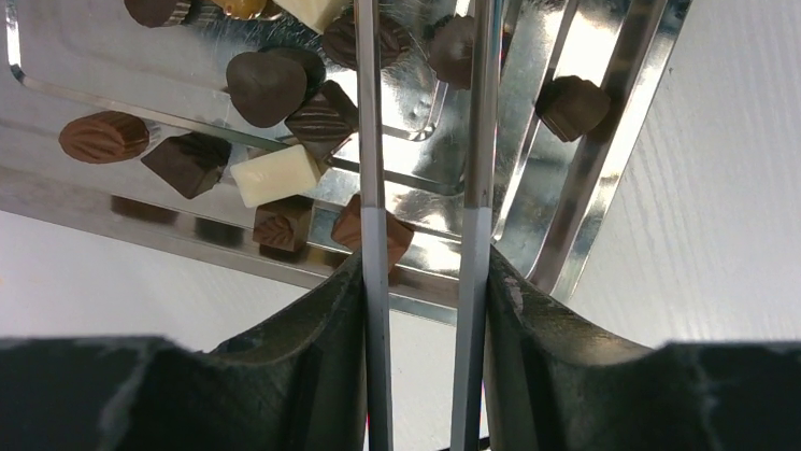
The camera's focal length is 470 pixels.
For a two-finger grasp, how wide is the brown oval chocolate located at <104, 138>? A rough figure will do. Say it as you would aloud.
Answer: Two centimetres
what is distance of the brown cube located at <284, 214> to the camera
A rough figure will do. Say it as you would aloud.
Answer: Twenty-two centimetres
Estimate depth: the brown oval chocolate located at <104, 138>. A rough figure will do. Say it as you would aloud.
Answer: Twenty-one centimetres
